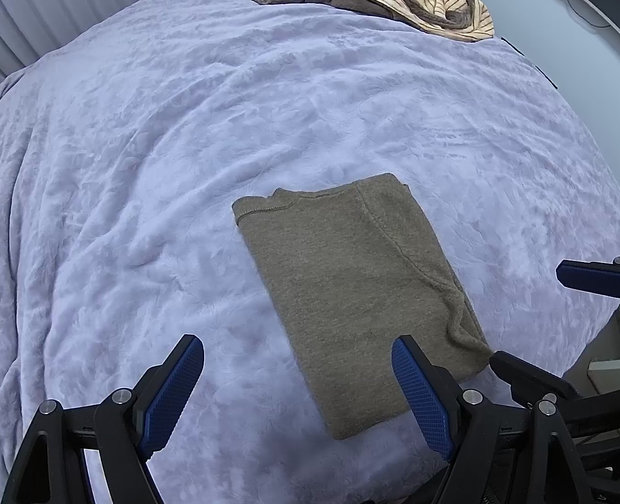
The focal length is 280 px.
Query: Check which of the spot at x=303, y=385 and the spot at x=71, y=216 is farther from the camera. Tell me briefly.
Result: The spot at x=71, y=216 is more distant.
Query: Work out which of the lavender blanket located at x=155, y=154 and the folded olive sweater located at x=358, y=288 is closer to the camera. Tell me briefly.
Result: The closer one is the folded olive sweater.
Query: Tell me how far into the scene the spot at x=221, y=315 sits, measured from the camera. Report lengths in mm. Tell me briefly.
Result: Around 319 mm.
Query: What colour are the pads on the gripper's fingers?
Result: The pads are dark blue.
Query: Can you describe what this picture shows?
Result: A folded olive-brown garment lies on a soft lavender blanket, with dark gripper fingers with blue pads reaching in from the bottom and right edges and a patterned cloth at the top.
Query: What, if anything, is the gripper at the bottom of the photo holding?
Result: Nothing, its fingers are open
